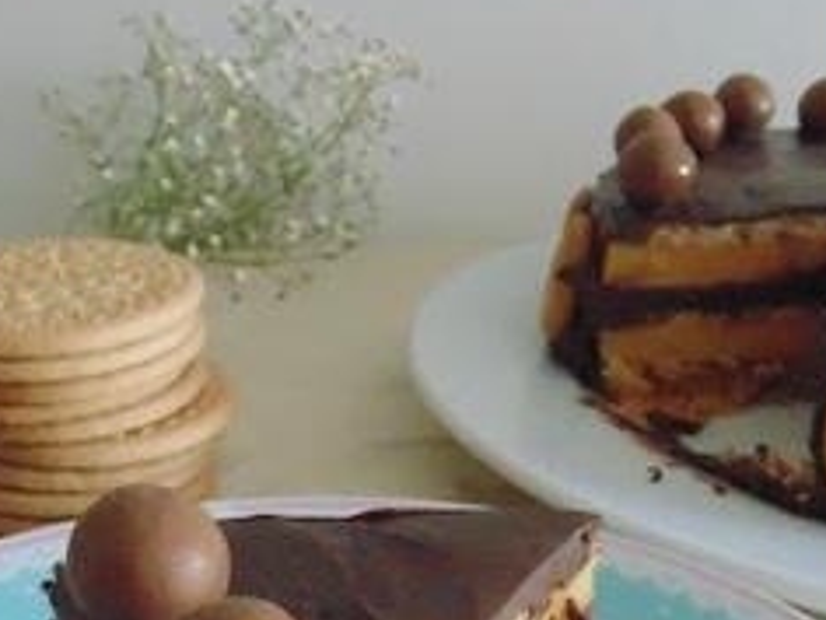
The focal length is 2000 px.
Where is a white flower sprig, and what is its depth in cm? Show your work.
Location: (243, 138)
Edge pixels: (85, 162), (393, 117)
Apparent size = √((393 − 85)² + (162 − 117)²) = 311 px
Actual size ≈ 7.1 cm
Depth = focal length × actual size ÷ apparent size = 2000 × 7.1 ÷ 311 = 45.7 cm
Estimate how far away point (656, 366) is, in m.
0.412
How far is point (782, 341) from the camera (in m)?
0.432
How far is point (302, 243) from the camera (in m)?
0.475
